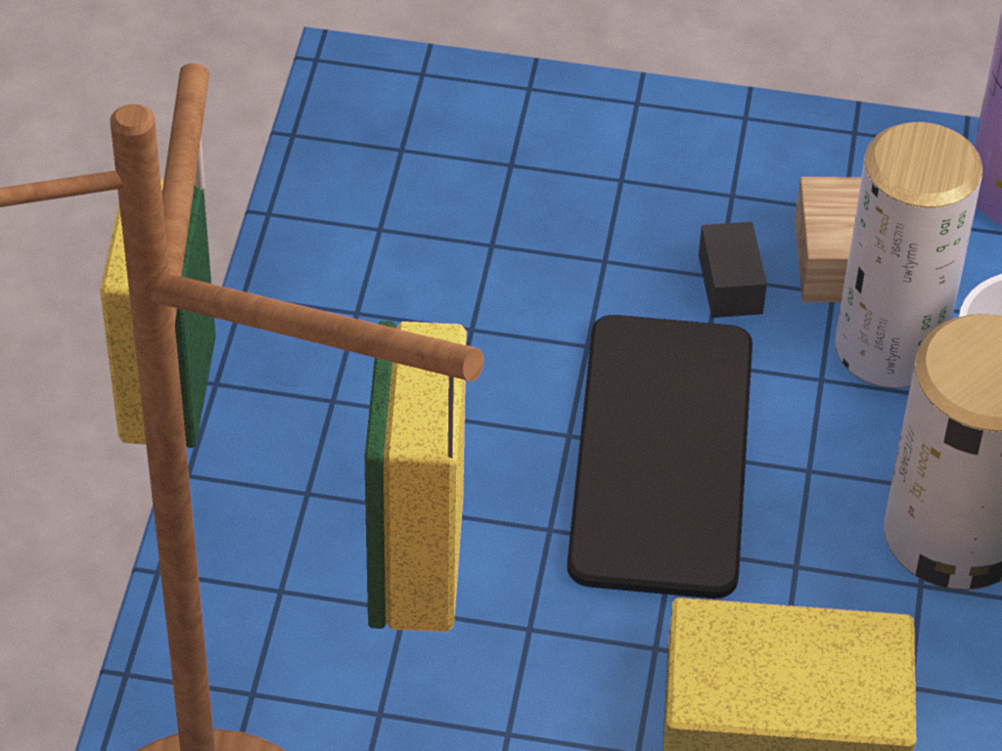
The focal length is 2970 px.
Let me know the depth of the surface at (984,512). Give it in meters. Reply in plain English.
The surface at (984,512) lies at roughly 1.30 metres from the camera.
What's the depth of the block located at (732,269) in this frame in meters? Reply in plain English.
The block located at (732,269) appears at a camera distance of 1.44 metres.
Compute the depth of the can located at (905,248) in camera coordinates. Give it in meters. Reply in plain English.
From the lens, the can located at (905,248) is about 1.34 metres away.
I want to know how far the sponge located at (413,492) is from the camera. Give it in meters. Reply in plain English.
The distance between the lens and the sponge located at (413,492) is 0.96 metres.
